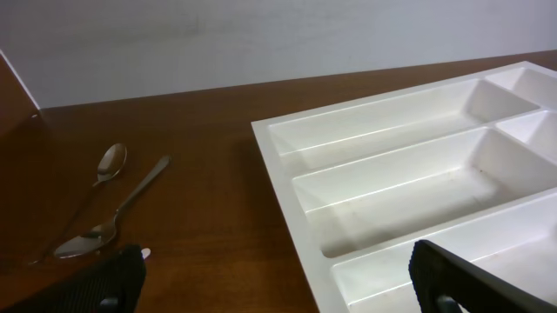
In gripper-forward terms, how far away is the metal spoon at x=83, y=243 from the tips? 149 mm.
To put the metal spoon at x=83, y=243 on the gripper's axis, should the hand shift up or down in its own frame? Down.
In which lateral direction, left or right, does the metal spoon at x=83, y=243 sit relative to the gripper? Left.
